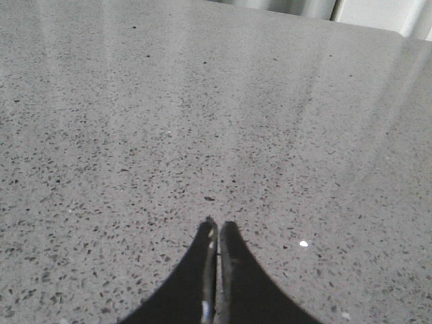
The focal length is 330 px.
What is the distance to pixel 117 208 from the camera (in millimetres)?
177

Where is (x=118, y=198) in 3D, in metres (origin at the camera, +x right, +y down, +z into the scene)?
(-0.055, 0.024, 0.182)

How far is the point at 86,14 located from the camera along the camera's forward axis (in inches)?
16.70

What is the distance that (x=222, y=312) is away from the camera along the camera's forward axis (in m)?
0.099

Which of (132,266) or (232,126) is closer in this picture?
(132,266)

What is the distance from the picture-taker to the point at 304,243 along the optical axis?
0.575ft

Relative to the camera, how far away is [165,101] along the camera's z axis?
276 mm

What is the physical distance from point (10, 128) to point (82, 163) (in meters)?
0.061

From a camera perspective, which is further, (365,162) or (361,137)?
(361,137)

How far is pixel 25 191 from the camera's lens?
0.177 meters

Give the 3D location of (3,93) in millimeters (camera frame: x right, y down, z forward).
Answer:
(-162, -47, 251)

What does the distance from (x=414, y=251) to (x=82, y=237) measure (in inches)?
6.85

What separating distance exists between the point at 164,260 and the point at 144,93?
16.7 cm

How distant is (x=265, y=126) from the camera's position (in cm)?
26.8

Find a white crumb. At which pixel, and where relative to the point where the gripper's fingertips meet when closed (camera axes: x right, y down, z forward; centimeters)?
(303,244), offset (4.4, 1.5, 5.8)

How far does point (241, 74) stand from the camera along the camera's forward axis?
1.124 ft

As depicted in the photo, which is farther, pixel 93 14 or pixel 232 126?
pixel 93 14

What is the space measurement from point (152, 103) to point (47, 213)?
0.131m
